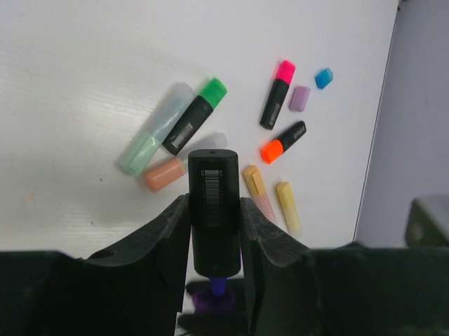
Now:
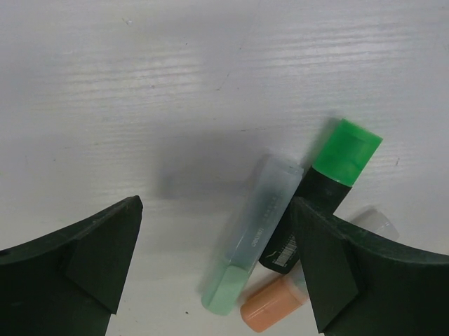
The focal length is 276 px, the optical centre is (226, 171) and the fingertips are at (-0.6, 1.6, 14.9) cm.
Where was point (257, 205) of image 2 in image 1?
[172, 104]
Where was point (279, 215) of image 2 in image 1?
[182, 112]
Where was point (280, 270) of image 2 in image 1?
[173, 151]
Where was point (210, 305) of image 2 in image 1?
[130, 163]
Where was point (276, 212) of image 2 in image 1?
[181, 110]
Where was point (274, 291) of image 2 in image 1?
[169, 164]
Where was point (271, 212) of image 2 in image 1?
[179, 109]
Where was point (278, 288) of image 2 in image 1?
[172, 163]
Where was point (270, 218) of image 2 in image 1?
[177, 112]
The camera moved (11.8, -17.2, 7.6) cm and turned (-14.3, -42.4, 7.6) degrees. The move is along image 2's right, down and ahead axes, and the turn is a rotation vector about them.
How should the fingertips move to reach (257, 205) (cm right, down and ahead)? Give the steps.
Match in image 1: (172, 104)
Lens distortion: small
Without the rotation = (172, 104) rotated by (14.3, 42.4, -7.6) degrees = (383, -1)
Parallax in y = -1 − 205 = -206 px
Pixels from centre = -1 − 171 = -172 px
Depth = (focal length × move down − pixels from centre × move ahead) / parallax = (276 × (-17.2) − (-172) × 7.6) / (-206) = (-4747.2 − (-1307.2)) / (-206) = -3440 / (-206) = 16.7 cm
Right of the camera = (x − centre x) × depth / focal length = (257 − 226) × 16.7 / 276 = 1.9 cm
Down from the camera = (y − centre y) × depth / focal length = (205 − 171) × 16.7 / 276 = 2.1 cm
From the fingertips = (right, down, depth) − fingertips = (1.9, 2.1, 16.7) − (-0.6, 1.6, 14.9) = (2.5, 0.5, 1.8) cm
Between the fingers? maybe
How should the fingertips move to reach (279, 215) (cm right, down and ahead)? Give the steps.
Match in image 1: (182, 112)
Lens distortion: small
Without the rotation = (182, 112) rotated by (14.3, 42.4, -7.6) degrees = (399, 4)
Parallax in y = 4 − 215 = -211 px
Pixels from centre = 4 − 171 = -167 px
Depth = (focal length × move down − pixels from centre × move ahead) / parallax = (276 × (-17.2) − (-167) × 7.6) / (-211) = (-4747.2 − (-1269.2)) / (-211) = -3478 / (-211) = 16.5 cm
Right of the camera = (x − centre x) × depth / focal length = (279 − 226) × 16.5 / 276 = 3.2 cm
Down from the camera = (y − centre y) × depth / focal length = (215 − 171) × 16.5 / 276 = 2.6 cm
From the fingertips = (right, down, depth) − fingertips = (3.2, 2.6, 16.5) − (-0.6, 1.6, 14.9) = (3.8, 1.0, 1.6) cm
Between the fingers? no
